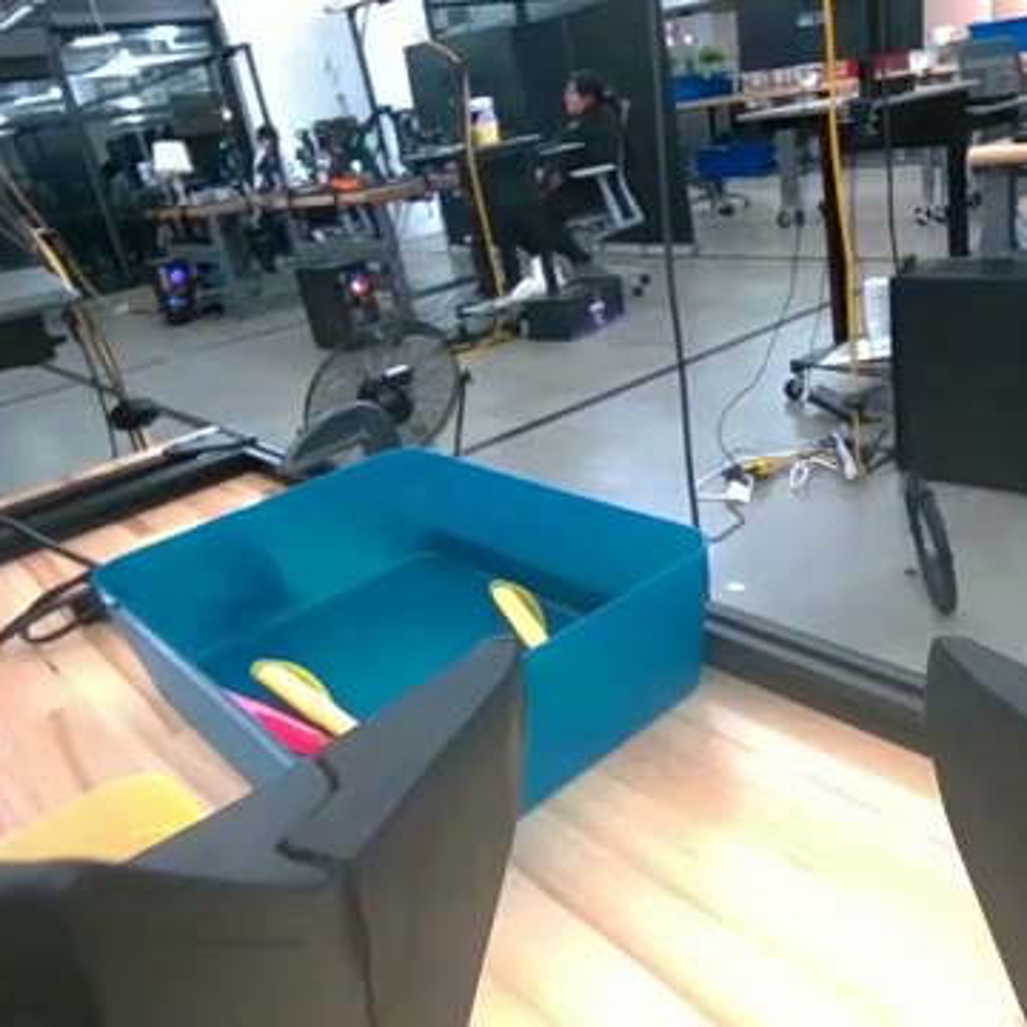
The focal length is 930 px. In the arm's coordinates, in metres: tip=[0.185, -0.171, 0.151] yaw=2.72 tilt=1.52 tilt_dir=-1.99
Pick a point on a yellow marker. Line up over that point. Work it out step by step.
Yellow marker: pixel (283, 674)
Spot straight below the gripper: below the picture
Offset right in the picture ≈ -0.191 m
Offset up in the picture ≈ 0.261 m
Picture right, in the arm's axes = (cos(yaw), sin(yaw)) = (cos(2.72), sin(2.72)) = (-0.912, 0.409)
Picture up, in the arm's axes = (-sin(yaw), cos(yaw)) = (-0.409, -0.912)
Move = offset right × picture right + offset up × picture up = -0.191 × (-0.912, 0.409) + 0.261 × (-0.409, -0.912) = (0.067, -0.316) m
Target = tip + move = (0.185, -0.171) + (0.067, -0.316) = (0.252, -0.487) m
Length of the move = √(0.067² + (-0.316)²) = 0.323 m
Lined up before moving (within 0.02 m)? 0.323 ≥ 0.02, so no
